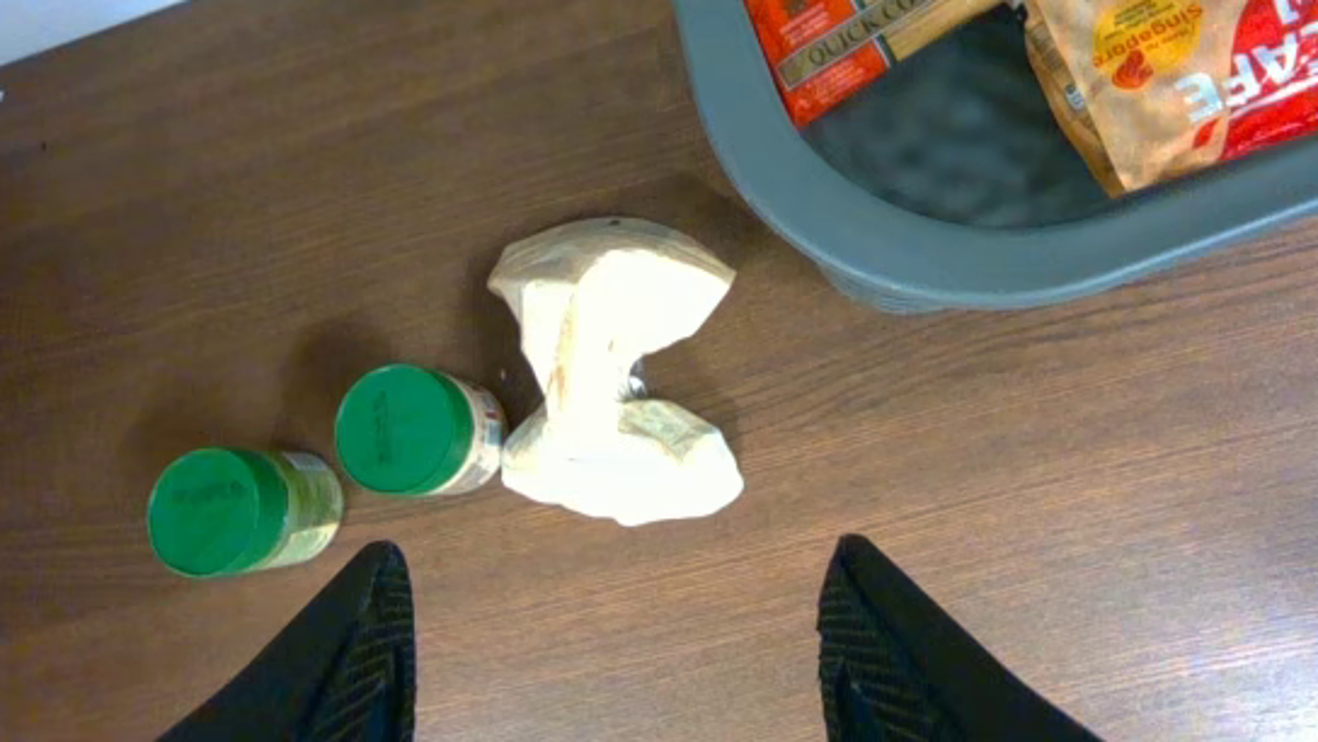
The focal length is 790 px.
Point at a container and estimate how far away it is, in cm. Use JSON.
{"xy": [245, 512], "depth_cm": 40.0}
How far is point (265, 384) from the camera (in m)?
0.508
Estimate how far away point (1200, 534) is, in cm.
40.0
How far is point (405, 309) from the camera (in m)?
0.502
